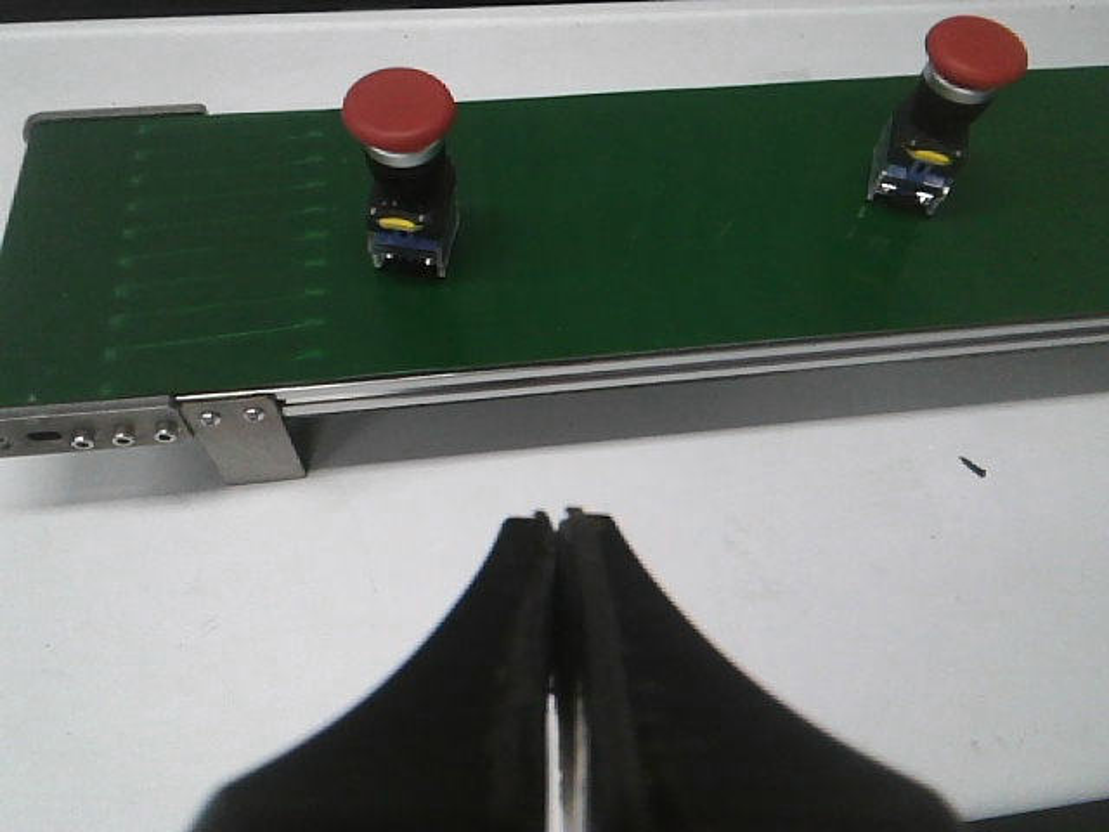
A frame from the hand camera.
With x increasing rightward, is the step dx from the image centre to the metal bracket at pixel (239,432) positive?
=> no
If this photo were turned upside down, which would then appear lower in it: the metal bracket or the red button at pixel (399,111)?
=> the red button
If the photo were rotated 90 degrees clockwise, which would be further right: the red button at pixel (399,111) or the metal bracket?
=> the red button
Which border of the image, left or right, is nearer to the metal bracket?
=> left
